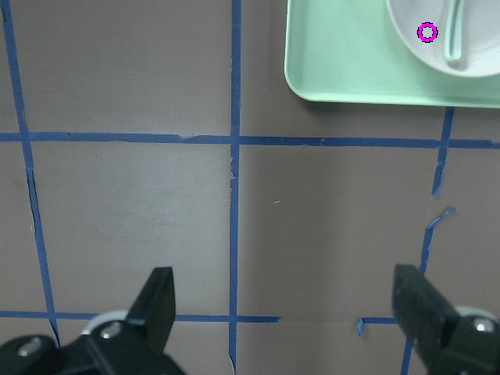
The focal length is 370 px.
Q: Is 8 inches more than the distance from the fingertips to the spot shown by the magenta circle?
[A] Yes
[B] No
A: B
